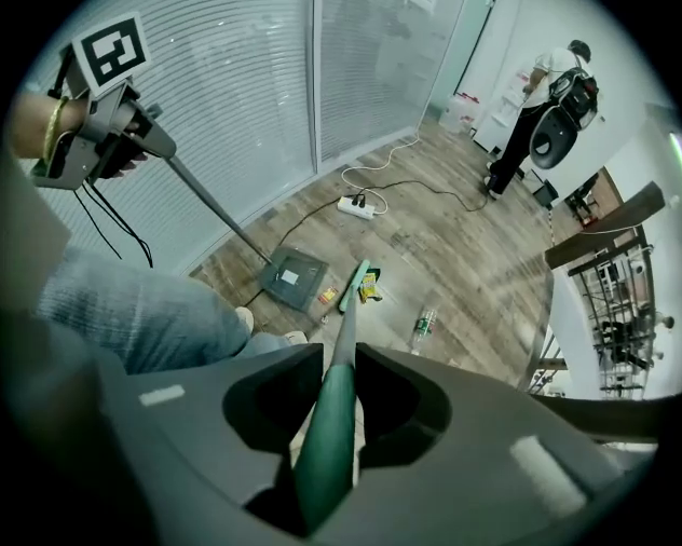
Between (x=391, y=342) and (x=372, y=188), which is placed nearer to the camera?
(x=391, y=342)

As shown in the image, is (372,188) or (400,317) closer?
(400,317)

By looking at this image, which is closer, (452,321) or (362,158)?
(452,321)

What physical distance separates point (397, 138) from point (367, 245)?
1261 mm

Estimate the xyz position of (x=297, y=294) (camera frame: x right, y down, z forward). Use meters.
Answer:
(-0.204, 0.099, 0.751)

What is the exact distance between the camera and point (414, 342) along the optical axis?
717 millimetres

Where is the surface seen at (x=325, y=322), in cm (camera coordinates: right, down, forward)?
(-7.1, 22.3, 72.6)

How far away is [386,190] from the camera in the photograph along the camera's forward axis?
1.000 meters

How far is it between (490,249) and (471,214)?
308 mm

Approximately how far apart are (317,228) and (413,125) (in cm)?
159.0

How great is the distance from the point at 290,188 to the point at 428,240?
2.942 feet

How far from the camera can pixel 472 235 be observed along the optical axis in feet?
3.099

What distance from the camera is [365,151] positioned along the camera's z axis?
110.6cm

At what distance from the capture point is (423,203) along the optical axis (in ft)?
3.254

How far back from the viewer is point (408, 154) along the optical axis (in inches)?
46.04

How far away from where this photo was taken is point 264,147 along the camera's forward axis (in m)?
0.605

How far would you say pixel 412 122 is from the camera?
3.888 ft
